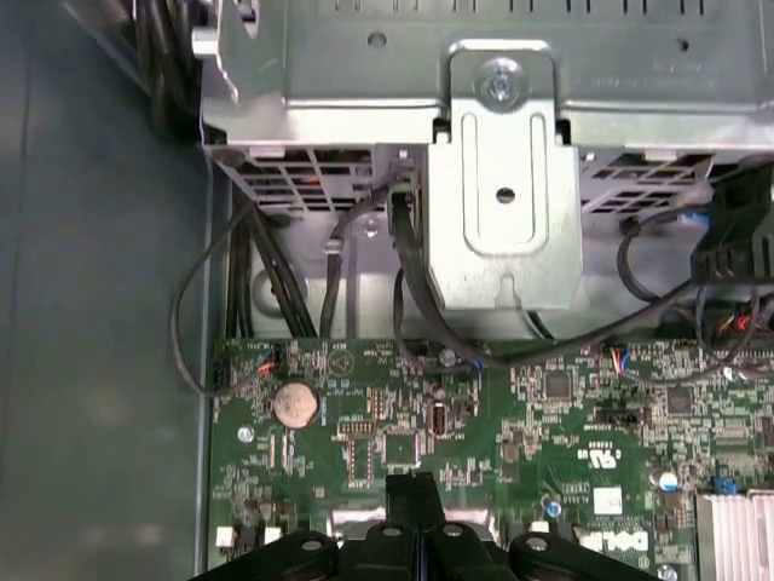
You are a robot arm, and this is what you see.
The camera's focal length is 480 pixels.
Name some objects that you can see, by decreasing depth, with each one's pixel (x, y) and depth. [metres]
- black cable: [231, 305]; 0.240 m
- black cable: [533, 321]; 0.234 m
- black cable: [406, 355]; 0.226 m
- green circuit board: [570, 446]; 0.223 m
- silver coin cell battery: [296, 404]; 0.219 m
- black cable: [628, 277]; 0.216 m
- silver heat sink: [735, 534]; 0.212 m
- black cable: [727, 361]; 0.211 m
- black cable: [248, 380]; 0.208 m
- black cable: [379, 197]; 0.202 m
- black plastic connector: [737, 247]; 0.164 m
- black cable: [413, 265]; 0.158 m
- silver metal bracket: [501, 200]; 0.152 m
- silver metal bracket: [248, 57]; 0.112 m

